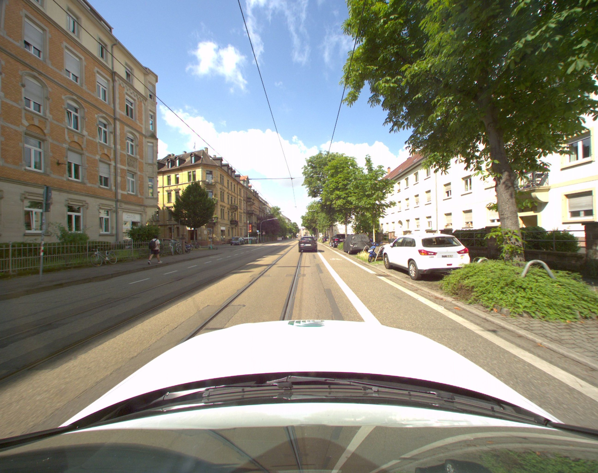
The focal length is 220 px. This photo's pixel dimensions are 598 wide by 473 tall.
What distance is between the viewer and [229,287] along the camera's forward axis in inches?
268

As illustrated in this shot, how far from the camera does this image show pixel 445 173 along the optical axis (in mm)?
8197

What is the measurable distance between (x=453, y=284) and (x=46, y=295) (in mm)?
11599

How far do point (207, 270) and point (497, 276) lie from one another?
10487 mm

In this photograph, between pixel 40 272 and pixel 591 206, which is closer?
pixel 40 272

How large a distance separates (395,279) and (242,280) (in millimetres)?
5537

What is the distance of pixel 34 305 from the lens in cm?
554

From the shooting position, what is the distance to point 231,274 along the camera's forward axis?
9.11 metres

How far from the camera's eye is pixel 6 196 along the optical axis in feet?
43.1

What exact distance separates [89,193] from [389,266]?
23.2 m

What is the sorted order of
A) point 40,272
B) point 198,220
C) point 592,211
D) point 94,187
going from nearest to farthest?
point 40,272 → point 592,211 → point 94,187 → point 198,220

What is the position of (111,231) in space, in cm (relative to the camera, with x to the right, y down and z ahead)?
(-1736, -35, 2022)

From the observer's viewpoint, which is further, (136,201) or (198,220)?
(198,220)

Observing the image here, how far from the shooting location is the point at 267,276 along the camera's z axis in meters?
8.56

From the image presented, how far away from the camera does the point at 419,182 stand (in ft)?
93.2

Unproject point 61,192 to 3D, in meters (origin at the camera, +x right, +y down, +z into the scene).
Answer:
(-17.36, -3.01, 16.09)

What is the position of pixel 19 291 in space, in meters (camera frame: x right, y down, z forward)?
(-8.70, 1.71, 6.85)

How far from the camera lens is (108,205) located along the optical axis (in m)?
19.9

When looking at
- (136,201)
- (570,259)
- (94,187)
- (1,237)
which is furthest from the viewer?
(136,201)

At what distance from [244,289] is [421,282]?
5699 mm

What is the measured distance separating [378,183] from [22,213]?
884 inches

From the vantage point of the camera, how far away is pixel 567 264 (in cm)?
723
